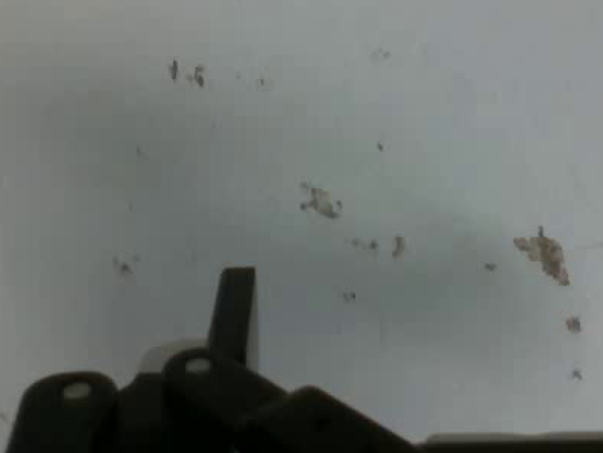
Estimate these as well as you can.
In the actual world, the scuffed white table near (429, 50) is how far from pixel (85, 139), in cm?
Roughly 11.7 cm.
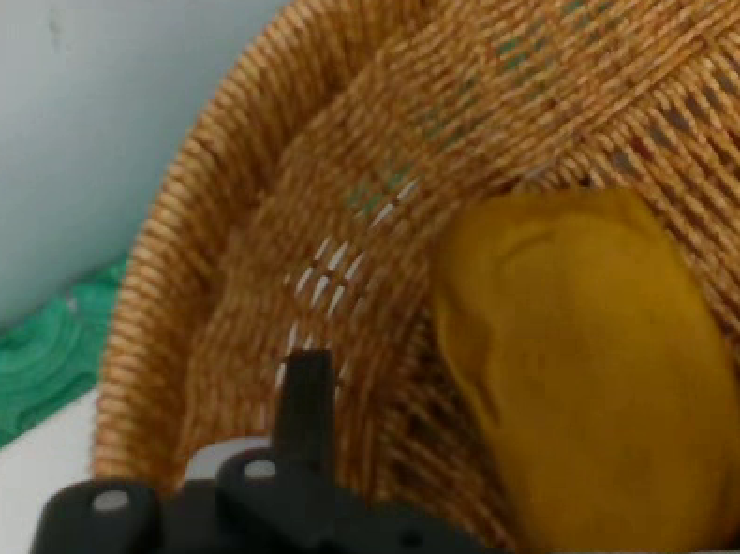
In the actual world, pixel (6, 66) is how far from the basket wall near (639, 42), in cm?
Roughly 23.8 cm.
